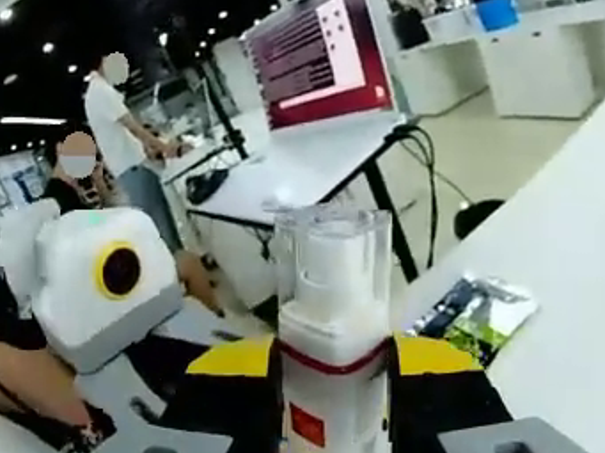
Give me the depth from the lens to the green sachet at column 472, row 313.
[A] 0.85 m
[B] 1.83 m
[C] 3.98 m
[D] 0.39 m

[D] 0.39 m

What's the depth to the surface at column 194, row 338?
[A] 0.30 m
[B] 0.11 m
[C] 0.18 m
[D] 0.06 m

[C] 0.18 m

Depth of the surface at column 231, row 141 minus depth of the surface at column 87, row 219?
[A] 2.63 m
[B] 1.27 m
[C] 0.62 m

[B] 1.27 m

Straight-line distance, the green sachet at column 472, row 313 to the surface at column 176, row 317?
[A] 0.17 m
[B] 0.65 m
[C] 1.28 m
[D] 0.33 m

[D] 0.33 m

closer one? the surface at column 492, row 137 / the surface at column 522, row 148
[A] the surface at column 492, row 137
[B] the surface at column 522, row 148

[B] the surface at column 522, row 148

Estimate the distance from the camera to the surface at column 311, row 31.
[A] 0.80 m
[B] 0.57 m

[B] 0.57 m

